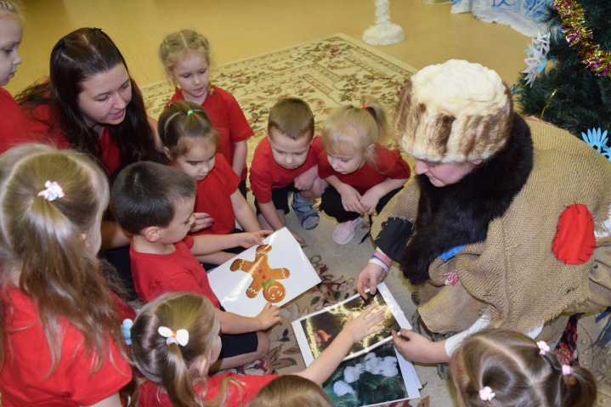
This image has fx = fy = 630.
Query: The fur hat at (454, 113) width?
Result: 26 centimeters
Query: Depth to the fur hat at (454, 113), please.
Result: 138 centimeters
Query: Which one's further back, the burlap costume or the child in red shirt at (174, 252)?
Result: The child in red shirt
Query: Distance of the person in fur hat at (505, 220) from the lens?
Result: 150 centimeters
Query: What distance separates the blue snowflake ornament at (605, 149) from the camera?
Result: 195 centimeters
